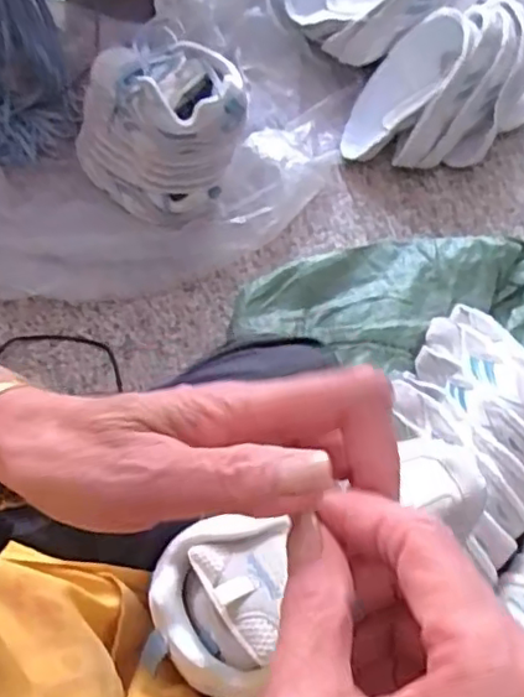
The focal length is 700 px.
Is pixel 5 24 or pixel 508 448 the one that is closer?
pixel 508 448

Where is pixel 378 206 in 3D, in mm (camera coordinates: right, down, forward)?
(175, -210, 1082)

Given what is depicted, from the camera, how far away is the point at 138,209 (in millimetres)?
1008

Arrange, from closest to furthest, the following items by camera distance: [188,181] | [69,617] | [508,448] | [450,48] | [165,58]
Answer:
[69,617] < [508,448] < [165,58] < [188,181] < [450,48]

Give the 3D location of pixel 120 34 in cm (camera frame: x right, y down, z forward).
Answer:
(-19.9, -43.9, 102.9)

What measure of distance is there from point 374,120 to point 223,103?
1.199 feet

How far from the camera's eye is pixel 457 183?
109.0 centimetres

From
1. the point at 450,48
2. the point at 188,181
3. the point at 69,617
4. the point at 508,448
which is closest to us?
the point at 69,617

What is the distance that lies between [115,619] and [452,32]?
0.974m

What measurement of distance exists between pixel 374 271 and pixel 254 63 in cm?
37.5

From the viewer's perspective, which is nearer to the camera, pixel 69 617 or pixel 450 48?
pixel 69 617

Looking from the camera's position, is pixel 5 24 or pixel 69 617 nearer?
pixel 69 617

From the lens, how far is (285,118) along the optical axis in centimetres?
110.3

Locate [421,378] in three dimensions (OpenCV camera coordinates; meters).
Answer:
(0.197, 0.039, 0.871)

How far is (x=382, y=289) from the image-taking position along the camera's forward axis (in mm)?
980

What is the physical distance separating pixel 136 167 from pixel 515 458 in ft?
1.954

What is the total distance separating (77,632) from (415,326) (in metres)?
0.662

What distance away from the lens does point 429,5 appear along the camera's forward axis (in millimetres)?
1100

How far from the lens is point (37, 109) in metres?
1.032

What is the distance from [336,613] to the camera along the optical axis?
188 millimetres

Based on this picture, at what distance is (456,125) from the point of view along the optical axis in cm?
104.6

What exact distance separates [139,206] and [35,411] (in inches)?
31.27

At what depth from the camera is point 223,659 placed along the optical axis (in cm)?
41.6
